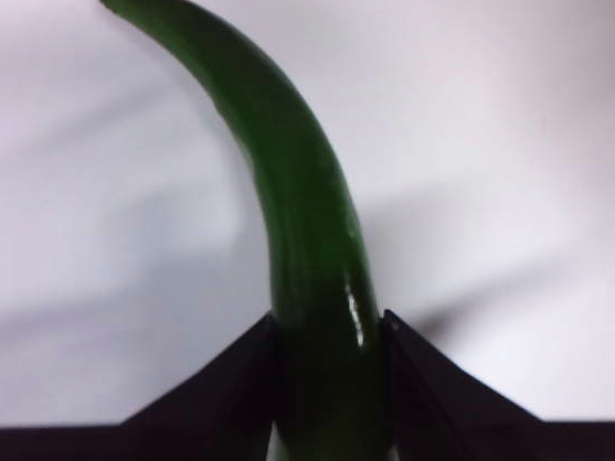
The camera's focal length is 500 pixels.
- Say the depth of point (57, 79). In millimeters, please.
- 153 millimeters.
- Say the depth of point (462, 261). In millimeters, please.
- 164 millimeters.
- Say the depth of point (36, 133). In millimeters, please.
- 152 millimeters.
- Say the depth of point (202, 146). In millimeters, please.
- 157 millimeters.
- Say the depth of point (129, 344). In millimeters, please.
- 156 millimeters.
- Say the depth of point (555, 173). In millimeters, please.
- 166 millimeters.
